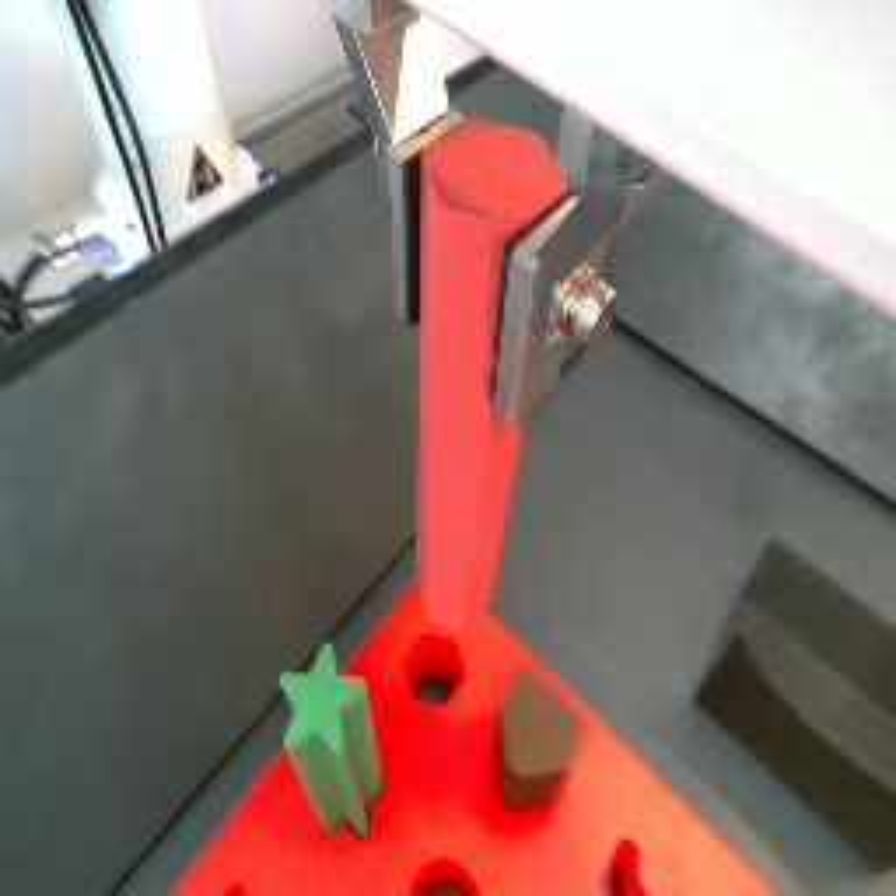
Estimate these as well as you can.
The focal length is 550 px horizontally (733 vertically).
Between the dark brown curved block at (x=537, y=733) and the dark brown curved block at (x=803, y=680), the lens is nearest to the dark brown curved block at (x=537, y=733).
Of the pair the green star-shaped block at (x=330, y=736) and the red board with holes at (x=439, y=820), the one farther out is the red board with holes.
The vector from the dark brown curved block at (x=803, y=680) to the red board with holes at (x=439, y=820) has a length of 10.5 inches.
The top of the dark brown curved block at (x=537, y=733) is 3.9 inches above the tabletop.
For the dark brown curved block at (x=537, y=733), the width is 1.5 inches.
